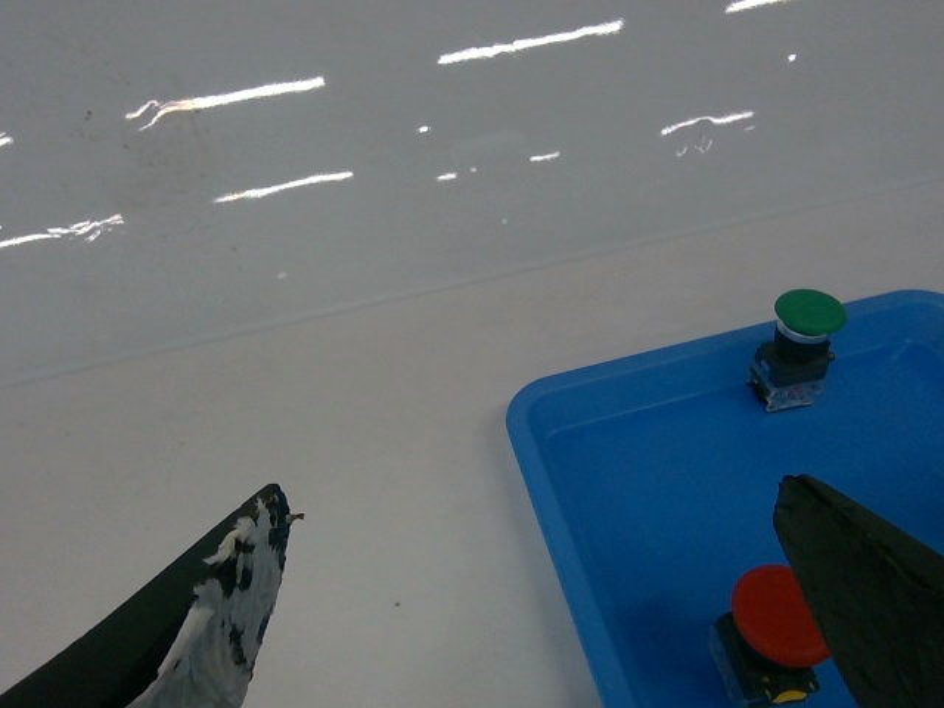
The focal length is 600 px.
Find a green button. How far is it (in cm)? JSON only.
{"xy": [811, 313], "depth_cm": 33.8}
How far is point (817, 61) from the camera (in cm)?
52.7
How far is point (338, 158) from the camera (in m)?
0.481
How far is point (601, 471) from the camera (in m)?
0.364
